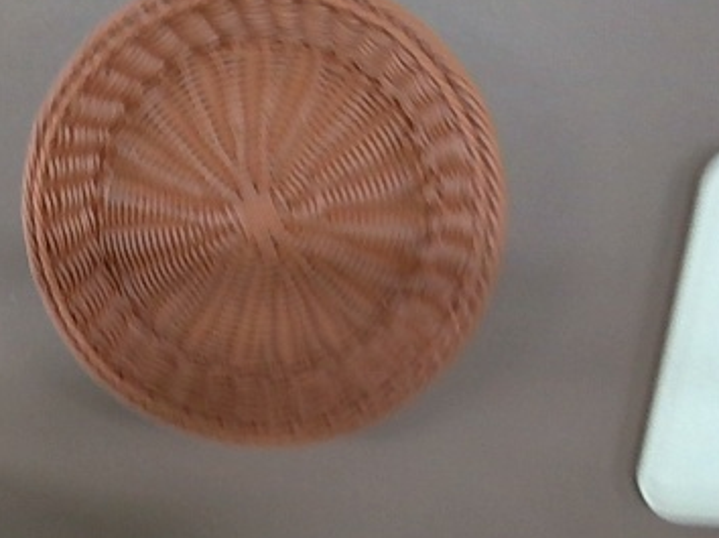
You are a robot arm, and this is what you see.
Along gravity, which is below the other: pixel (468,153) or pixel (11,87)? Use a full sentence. The one that's lower is pixel (11,87).
